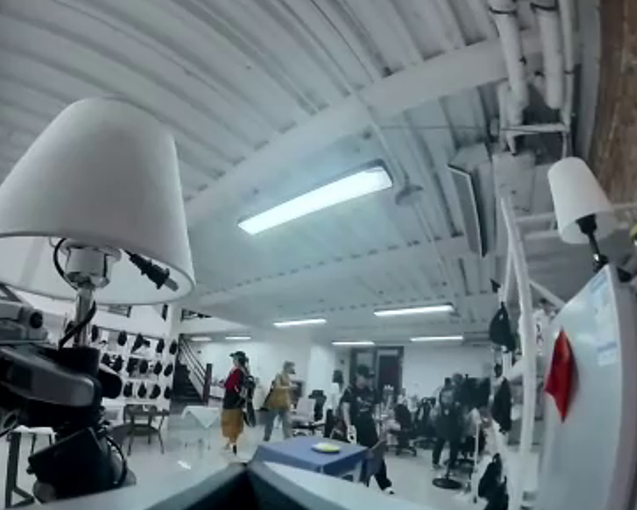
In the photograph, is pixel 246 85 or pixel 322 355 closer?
pixel 246 85

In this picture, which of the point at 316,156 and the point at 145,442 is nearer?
the point at 316,156

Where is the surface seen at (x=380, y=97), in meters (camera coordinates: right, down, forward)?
(0.368, -0.879, 1.517)

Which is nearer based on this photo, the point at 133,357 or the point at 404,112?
the point at 404,112

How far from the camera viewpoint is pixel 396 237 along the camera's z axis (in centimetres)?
315.3

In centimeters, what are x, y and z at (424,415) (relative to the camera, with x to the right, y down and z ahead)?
(219.9, 290.0, 457.1)

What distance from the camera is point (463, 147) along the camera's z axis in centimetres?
193.8

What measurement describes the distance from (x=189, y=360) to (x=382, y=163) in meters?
4.618

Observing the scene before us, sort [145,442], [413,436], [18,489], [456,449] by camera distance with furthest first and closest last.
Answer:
[413,436] → [456,449] → [145,442] → [18,489]

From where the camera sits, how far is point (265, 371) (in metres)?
4.278

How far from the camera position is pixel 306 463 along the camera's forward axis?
57.47 inches

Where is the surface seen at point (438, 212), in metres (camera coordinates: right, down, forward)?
(1.145, -0.429, 2.658)

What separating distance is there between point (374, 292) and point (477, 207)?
278.8 centimetres

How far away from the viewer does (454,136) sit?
1.867 metres

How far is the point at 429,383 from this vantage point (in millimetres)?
4727

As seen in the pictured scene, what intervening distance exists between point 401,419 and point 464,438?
1295 millimetres

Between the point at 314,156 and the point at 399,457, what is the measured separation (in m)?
4.936

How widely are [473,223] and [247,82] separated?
1902 millimetres

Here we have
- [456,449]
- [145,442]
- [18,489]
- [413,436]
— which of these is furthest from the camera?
[413,436]

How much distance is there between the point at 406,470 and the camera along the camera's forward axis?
3366mm

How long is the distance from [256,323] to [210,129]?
3.391 metres

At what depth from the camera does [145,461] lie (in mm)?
2217

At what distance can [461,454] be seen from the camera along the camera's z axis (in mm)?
3573
